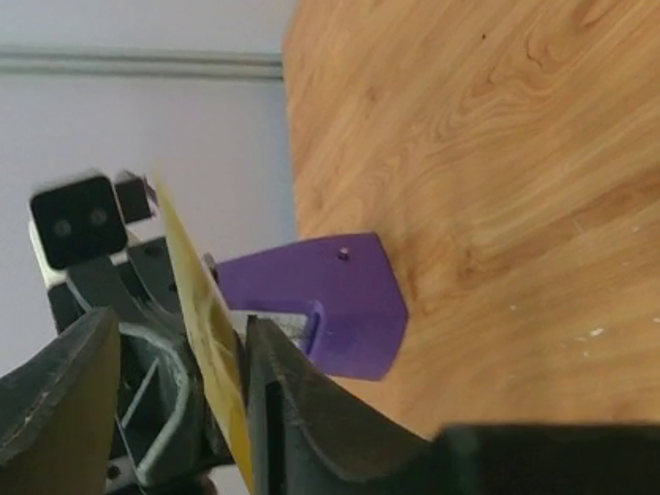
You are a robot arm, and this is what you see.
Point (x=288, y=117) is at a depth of 91.4 cm.
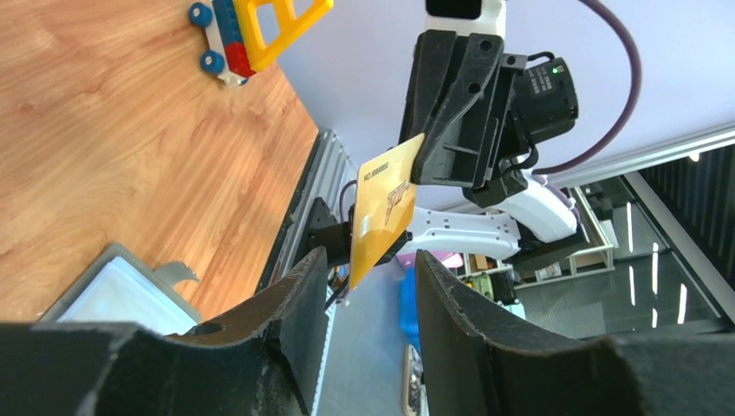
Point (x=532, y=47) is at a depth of 64.8 cm.
